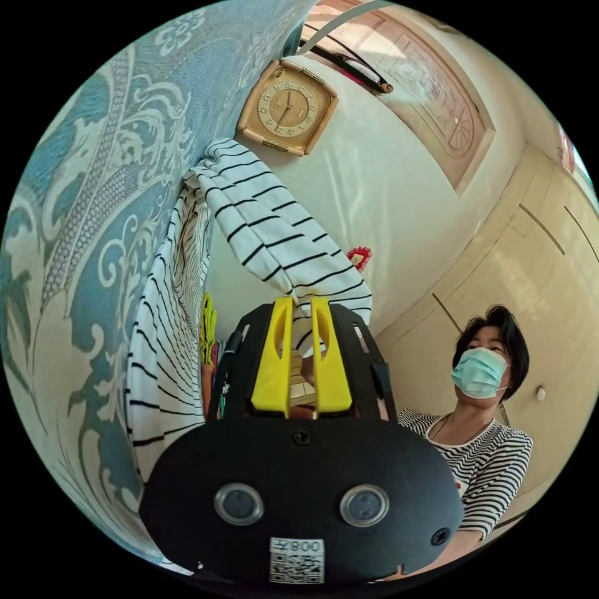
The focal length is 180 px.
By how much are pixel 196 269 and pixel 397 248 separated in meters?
2.274

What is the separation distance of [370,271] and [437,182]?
4.742ft

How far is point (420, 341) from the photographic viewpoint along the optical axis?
9.903 ft

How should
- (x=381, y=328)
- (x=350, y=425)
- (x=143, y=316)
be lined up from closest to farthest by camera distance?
(x=350, y=425) → (x=143, y=316) → (x=381, y=328)

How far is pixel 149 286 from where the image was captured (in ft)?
0.615

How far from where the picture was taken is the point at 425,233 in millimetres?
1935

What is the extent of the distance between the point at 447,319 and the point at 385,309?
1258 millimetres

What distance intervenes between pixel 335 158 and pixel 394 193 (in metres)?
0.761

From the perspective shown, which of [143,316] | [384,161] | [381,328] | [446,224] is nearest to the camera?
[143,316]

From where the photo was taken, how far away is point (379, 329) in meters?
3.912

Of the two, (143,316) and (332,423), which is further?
(143,316)

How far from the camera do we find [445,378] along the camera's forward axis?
2.406m

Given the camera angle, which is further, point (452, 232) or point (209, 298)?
point (452, 232)

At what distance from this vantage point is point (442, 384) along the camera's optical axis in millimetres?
2419

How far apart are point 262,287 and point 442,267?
329.8 centimetres

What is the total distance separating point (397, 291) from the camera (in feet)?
9.421

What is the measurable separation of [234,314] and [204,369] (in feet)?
3.229

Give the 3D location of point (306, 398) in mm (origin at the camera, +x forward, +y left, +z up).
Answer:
(2854, -87, -1646)

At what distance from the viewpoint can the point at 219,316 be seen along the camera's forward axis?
6.876ft

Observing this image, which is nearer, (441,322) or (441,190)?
(441,190)

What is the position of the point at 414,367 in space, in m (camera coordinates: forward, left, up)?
(3.011, -2.302, -1.264)

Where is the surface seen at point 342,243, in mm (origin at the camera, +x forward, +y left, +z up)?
(1801, -449, 656)

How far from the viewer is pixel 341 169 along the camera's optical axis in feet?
3.807
